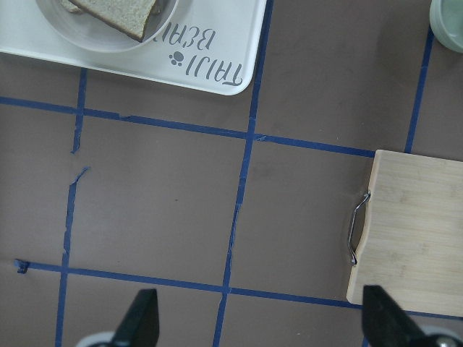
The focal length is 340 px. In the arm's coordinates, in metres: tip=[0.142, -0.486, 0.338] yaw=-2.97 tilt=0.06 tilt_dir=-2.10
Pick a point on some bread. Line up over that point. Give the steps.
Bread: pixel (127, 16)
Going straight down, the gripper lands at: (232, 197)
Error right in the picture ≈ -0.129 m
Error up in the picture ≈ 0.242 m
Picture right, in the arm's axes = (cos(yaw), sin(yaw)) = (cos(-2.97), sin(-2.97)) = (-0.985, -0.171)
Picture up, in the arm's axes = (-sin(yaw), cos(yaw)) = (0.171, -0.985)
Move = error right * picture right + error up * picture up = -0.129 * (-0.985, -0.171) + 0.242 * (0.171, -0.985) = (0.168, -0.216) m
Goal = tip + move = (0.142, -0.486) + (0.168, -0.216) = (0.310, -0.702) m
Distance to move = sqrt(0.168^2 + (-0.216)^2) = 0.274 m
Already lined up (within 0.02 m)? 0.274 >= 0.02, so no
